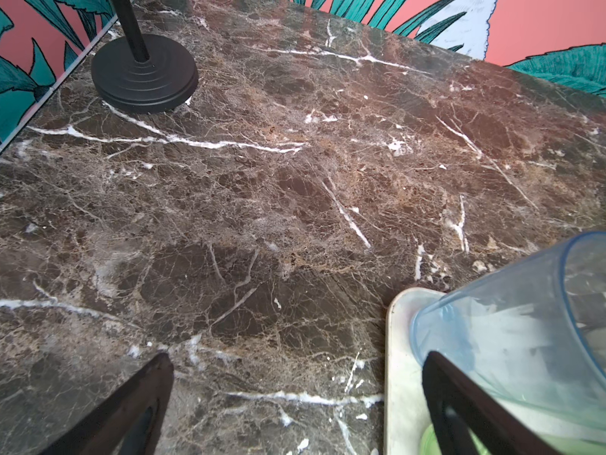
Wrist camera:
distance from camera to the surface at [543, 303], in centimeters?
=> 12.0 centimeters.
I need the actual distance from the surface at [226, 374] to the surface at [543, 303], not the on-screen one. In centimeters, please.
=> 20.2 centimeters.
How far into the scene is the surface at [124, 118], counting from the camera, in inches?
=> 10.8 inches.
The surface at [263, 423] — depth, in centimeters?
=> 19.4 centimeters.
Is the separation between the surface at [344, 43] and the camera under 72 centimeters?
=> Yes.
